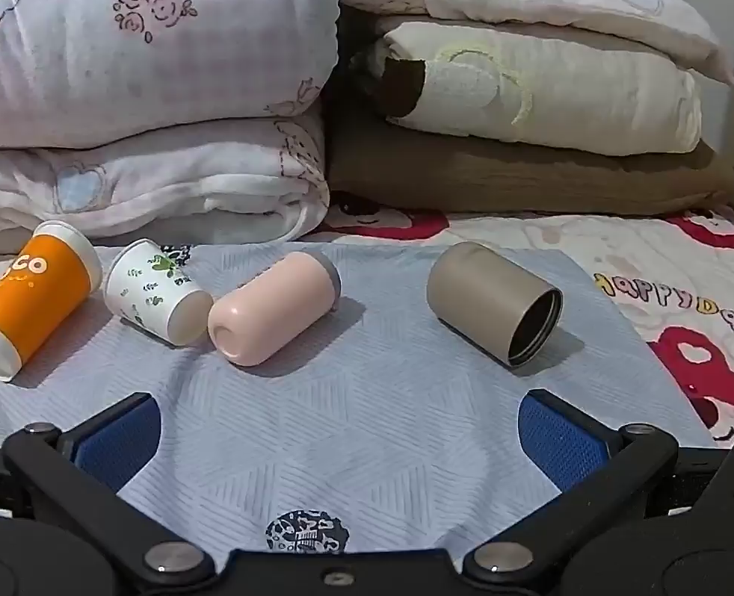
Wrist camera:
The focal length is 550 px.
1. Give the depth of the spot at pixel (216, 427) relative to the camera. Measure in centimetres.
About 37.9 cm.
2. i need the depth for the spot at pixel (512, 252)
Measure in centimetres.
62.7 cm, roughly.
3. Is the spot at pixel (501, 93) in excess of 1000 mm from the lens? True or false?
false
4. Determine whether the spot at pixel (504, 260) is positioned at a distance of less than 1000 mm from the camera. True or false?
true
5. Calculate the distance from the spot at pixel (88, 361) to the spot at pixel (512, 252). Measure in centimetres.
Somewhere around 46.1 cm.
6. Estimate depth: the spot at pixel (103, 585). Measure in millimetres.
Roughly 50 mm.
